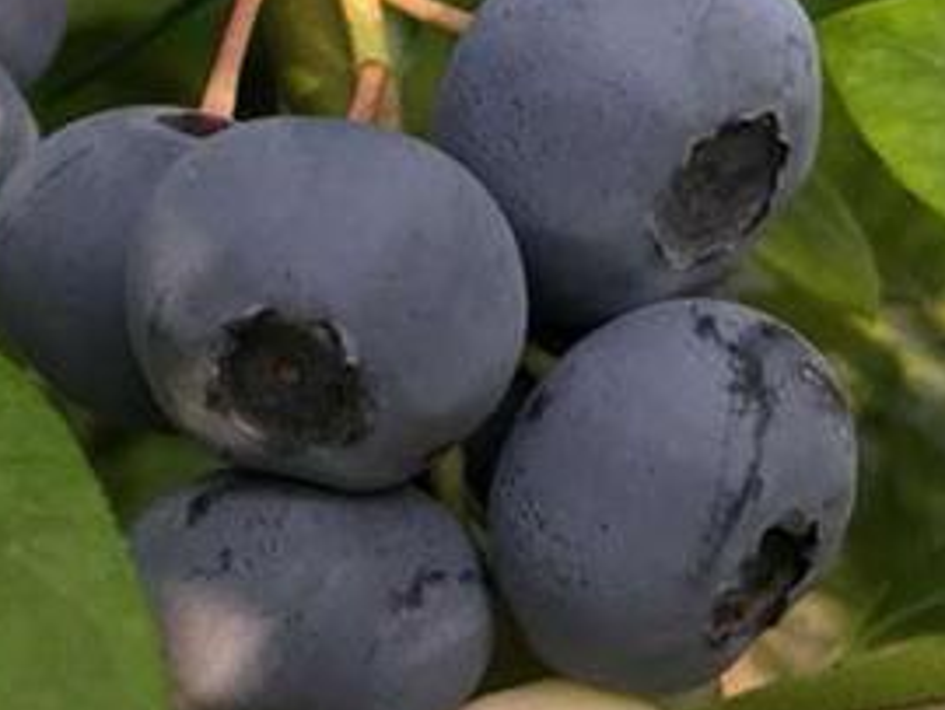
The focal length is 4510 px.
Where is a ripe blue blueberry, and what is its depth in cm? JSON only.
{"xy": [323, 302], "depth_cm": 18.1}
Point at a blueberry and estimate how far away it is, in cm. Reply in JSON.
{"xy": [631, 113], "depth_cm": 18.8}
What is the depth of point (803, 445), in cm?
18.8
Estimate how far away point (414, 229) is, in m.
0.184
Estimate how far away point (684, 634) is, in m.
0.186
